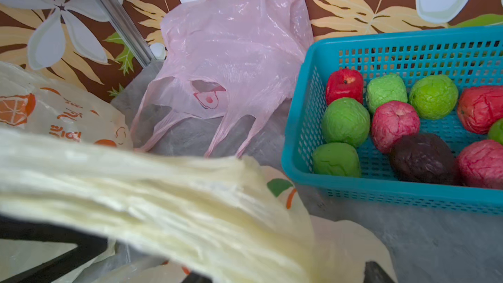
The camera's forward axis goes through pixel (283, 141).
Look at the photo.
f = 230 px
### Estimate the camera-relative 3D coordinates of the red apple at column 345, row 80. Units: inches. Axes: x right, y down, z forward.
4.0, -3.7, 15.3

